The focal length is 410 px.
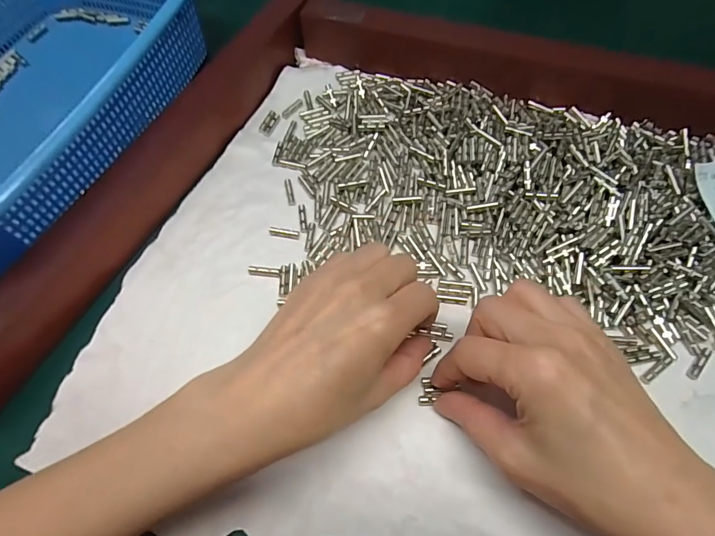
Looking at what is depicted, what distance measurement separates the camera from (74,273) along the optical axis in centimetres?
24.4

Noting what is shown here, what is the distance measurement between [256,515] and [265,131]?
0.831 ft

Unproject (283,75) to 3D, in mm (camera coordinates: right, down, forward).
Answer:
(-60, -156, 333)

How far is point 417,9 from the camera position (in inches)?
17.94

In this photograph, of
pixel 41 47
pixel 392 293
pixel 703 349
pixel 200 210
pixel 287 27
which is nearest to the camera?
pixel 392 293

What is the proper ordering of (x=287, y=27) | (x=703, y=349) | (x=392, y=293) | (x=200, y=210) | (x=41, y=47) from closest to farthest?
(x=392, y=293), (x=703, y=349), (x=200, y=210), (x=287, y=27), (x=41, y=47)

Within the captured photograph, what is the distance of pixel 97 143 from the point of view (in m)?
0.263

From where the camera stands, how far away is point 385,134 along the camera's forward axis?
30.5cm

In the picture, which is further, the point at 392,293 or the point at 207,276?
the point at 207,276

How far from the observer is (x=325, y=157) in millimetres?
299

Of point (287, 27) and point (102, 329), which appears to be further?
point (287, 27)

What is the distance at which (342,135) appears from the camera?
1.011ft

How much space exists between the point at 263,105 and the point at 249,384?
236mm

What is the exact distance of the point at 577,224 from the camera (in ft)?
0.843

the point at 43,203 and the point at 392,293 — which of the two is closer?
the point at 392,293

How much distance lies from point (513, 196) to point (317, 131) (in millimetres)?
150

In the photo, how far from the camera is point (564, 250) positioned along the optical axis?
0.826 feet

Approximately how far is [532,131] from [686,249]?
121 mm

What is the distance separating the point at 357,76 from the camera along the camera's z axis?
1.088 ft

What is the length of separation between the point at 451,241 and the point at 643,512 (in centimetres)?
16.6

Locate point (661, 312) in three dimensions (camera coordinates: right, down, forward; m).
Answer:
(0.176, 0.026, 0.238)

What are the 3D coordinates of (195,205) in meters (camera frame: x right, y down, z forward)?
(-0.115, -0.044, 0.290)
